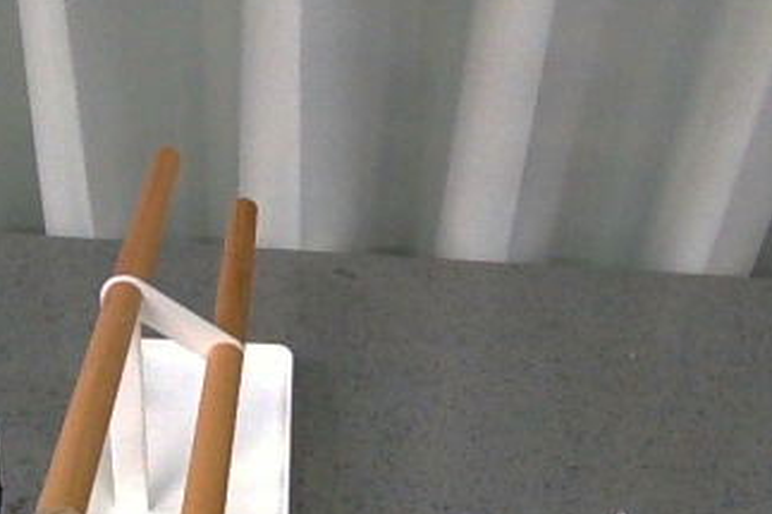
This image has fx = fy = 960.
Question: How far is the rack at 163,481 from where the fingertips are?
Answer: approximately 15.4 inches

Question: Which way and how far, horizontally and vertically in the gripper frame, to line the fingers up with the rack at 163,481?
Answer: 2.9 inches left / 10.5 inches down

